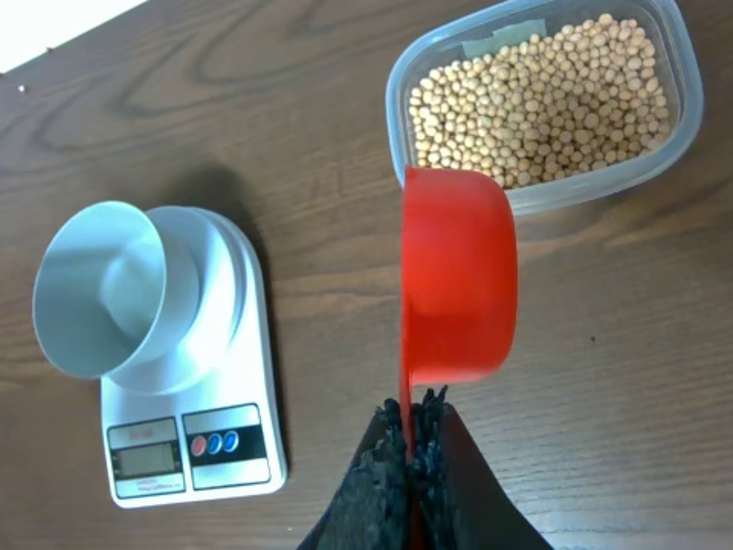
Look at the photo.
* **the point at x=527, y=416 range from camera:** 0.298 m
* **the point at x=171, y=390 depth estimate:** 0.364 m
* **camera-to-point at x=180, y=419 distance:** 0.374 m
* **depth to the point at x=669, y=148:** 0.226 m
* **the point at x=115, y=255 depth value:** 0.381 m
* **the point at x=182, y=52 distance to camera:** 0.469 m
* **measured distance the point at x=182, y=52 to the point at x=669, y=148:** 0.424 m
